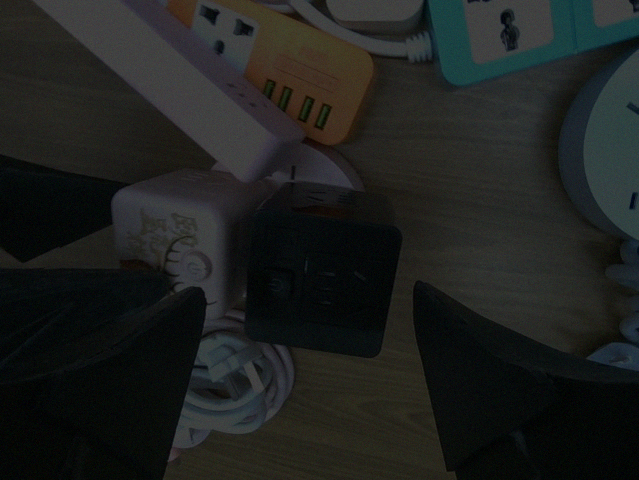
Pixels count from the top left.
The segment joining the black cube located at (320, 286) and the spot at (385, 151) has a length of 106 mm.
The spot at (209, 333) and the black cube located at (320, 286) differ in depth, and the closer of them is the black cube located at (320, 286).
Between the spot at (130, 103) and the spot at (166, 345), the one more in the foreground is the spot at (166, 345).
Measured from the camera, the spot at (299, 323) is 163 mm away.
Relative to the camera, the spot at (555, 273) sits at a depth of 228 mm.
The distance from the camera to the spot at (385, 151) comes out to 226 mm.
